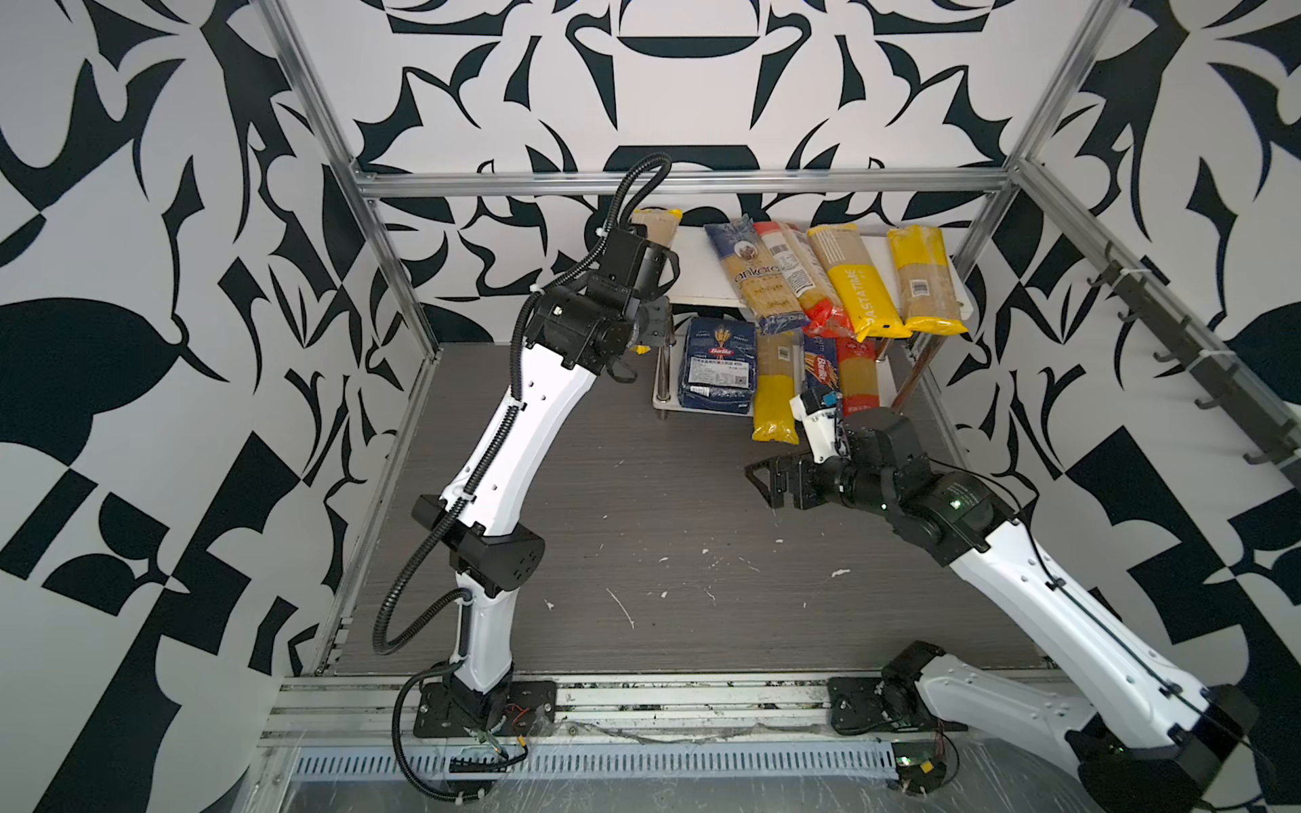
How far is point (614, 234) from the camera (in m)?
0.512
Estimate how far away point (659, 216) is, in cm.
82.3
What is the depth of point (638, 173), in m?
0.496
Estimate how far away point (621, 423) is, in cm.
113.0
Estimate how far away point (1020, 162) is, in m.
0.905
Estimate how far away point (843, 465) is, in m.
0.608
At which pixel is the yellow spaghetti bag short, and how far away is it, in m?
(928, 301), 0.771 m
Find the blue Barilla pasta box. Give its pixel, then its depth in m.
(718, 370), 1.017 m
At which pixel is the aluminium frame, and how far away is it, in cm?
(1004, 179), 93.8 cm
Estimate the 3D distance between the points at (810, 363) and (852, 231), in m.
0.275
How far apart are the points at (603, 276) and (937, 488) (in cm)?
39.6
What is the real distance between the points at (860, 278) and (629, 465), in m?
0.539
